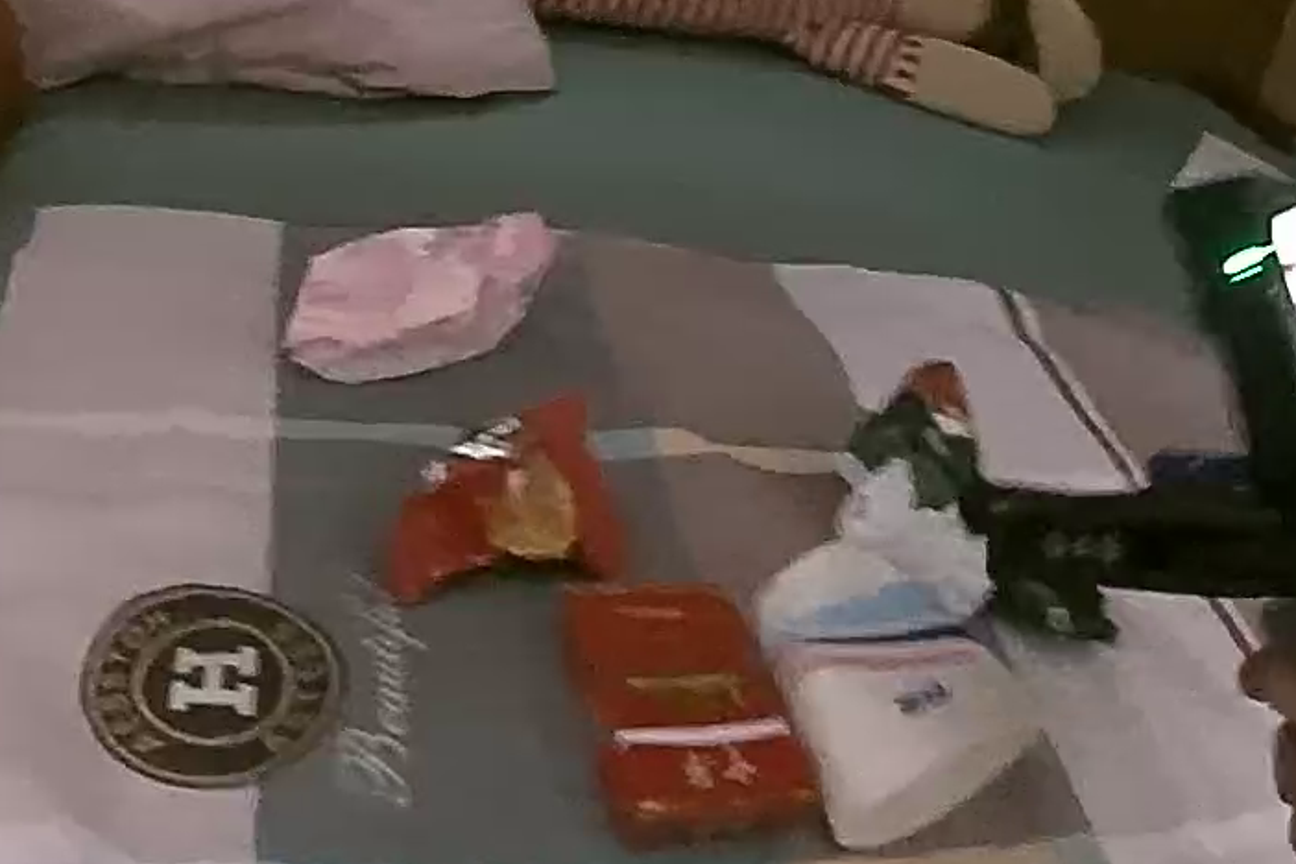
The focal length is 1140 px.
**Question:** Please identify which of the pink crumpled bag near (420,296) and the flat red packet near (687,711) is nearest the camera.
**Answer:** The flat red packet

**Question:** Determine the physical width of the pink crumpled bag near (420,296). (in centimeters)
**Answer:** 6.3 cm

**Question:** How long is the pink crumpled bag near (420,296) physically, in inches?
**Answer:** 4.3 in

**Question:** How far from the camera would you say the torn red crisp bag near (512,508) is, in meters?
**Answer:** 0.392 m

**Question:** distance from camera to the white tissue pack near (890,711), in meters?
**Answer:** 0.329 m

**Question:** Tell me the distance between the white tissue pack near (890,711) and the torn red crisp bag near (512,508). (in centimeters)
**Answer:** 14.6 cm

